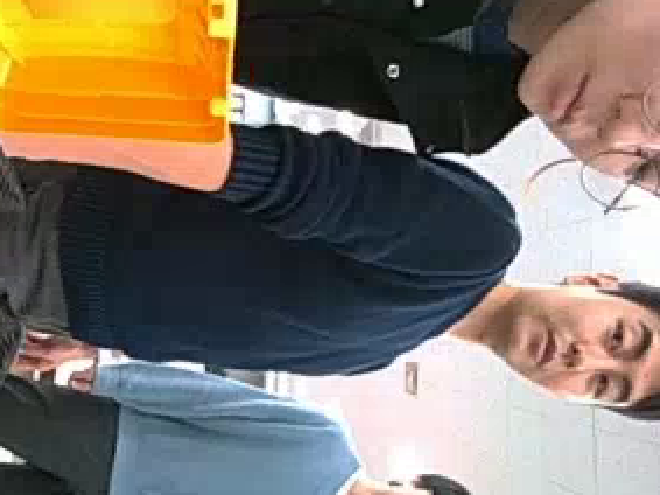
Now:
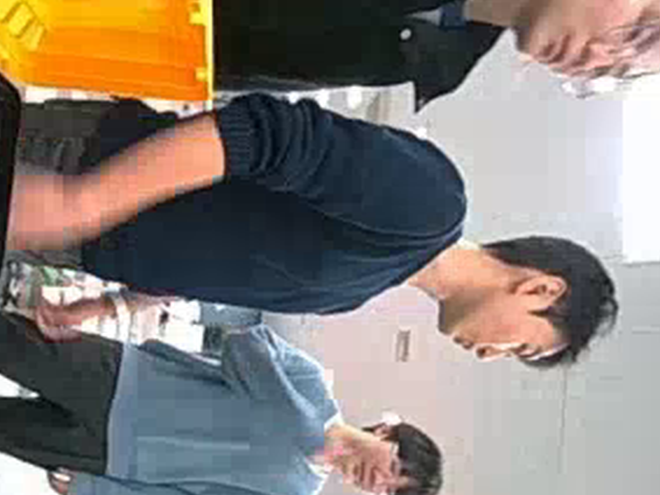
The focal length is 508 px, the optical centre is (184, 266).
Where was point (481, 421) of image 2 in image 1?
[505, 458]
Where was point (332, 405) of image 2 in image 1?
[354, 459]
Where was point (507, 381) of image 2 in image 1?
[530, 415]
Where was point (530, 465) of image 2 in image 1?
out of view
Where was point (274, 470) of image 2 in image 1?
out of view
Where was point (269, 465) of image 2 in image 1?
out of view
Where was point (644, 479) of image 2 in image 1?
out of view
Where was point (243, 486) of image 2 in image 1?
out of view
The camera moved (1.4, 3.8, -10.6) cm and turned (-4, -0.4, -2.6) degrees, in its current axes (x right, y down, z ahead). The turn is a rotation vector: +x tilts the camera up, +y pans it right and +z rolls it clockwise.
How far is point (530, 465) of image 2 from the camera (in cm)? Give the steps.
In image 1: out of view, so can't triangulate
Depth ≈ 244.2 cm
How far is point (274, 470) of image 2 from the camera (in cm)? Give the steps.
In image 1: out of view, so can't triangulate
Depth ≈ 137.8 cm
